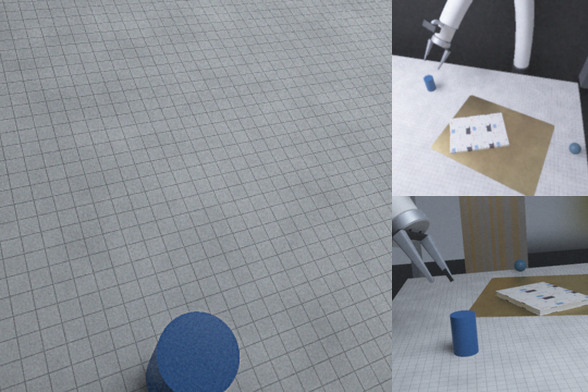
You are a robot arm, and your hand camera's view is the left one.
**What distance is the cylinder at (x=194, y=356) from the camera at, in cm?**
21.1 centimetres

**depth of the spot at pixel (x=209, y=136)
[cm]**
37.7 centimetres

**Depth comparison between the spot at pixel (x=227, y=308) and the spot at pixel (x=77, y=43): which is farther?**
The spot at pixel (x=77, y=43)

**i need the depth for the spot at pixel (x=356, y=389)
[cm]**
28.3 centimetres

**the depth at the spot at pixel (x=308, y=221), in cm?**
34.8 centimetres

**I'd like the distance from the camera to the spot at pixel (x=157, y=319). [cm]**
28.4 centimetres

**Range to the spot at pixel (x=208, y=162), in cm?**
36.1 centimetres

